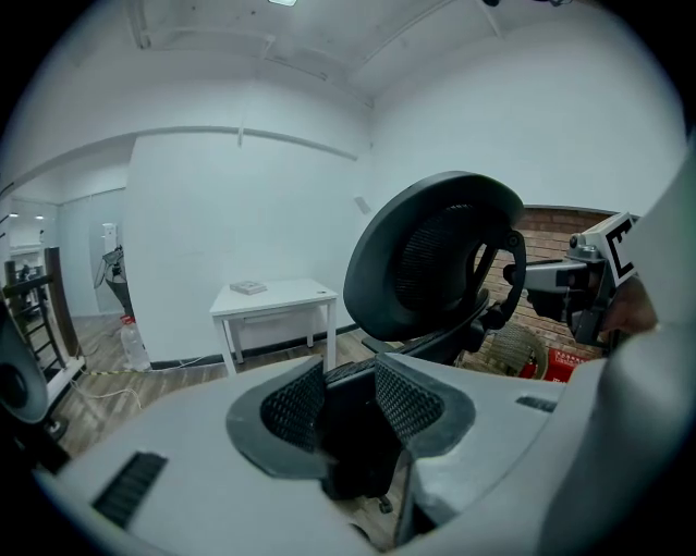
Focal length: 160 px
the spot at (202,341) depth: 119 cm
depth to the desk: 108 cm
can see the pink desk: No
